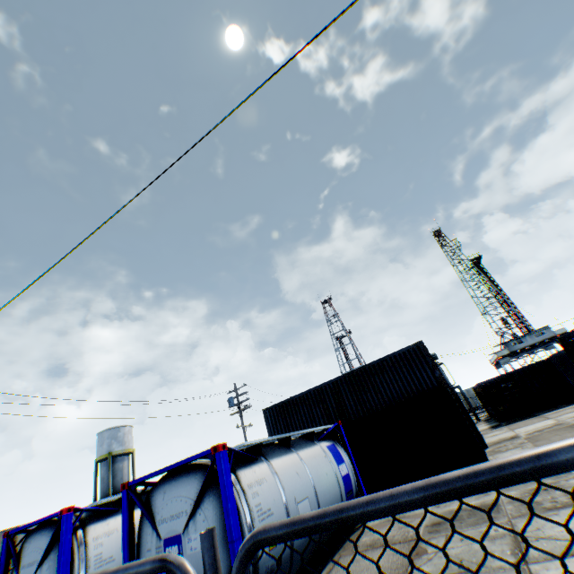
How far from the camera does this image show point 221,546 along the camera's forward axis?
5051 mm

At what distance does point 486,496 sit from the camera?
7.77 m

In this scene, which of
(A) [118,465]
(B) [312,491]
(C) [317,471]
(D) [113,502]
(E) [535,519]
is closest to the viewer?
(E) [535,519]

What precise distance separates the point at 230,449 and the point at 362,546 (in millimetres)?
4735

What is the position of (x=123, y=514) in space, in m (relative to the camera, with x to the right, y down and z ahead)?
(-3.54, 4.91, 6.20)

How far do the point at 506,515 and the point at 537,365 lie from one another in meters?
21.1

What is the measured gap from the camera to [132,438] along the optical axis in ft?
127

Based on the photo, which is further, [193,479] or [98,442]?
[98,442]

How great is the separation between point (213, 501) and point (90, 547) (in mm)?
4770

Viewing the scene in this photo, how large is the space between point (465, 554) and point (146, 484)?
22.2 feet

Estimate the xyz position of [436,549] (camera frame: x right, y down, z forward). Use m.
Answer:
(3.04, 5.34, 5.84)

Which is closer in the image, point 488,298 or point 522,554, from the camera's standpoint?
point 522,554

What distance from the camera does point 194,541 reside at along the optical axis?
5.21 metres

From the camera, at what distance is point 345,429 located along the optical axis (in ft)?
46.2

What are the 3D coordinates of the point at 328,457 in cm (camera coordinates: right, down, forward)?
(133, 545, 916)

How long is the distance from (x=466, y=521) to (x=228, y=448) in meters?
5.82

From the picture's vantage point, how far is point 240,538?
4961 millimetres

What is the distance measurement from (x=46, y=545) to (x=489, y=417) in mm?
34800

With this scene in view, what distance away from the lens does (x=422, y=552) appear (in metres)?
5.93

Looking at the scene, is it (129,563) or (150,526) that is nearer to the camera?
(129,563)

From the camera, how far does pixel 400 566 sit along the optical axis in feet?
18.6

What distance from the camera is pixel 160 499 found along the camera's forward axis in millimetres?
5988

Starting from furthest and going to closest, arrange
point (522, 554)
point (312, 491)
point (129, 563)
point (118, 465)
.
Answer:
point (118, 465) > point (312, 491) > point (129, 563) > point (522, 554)
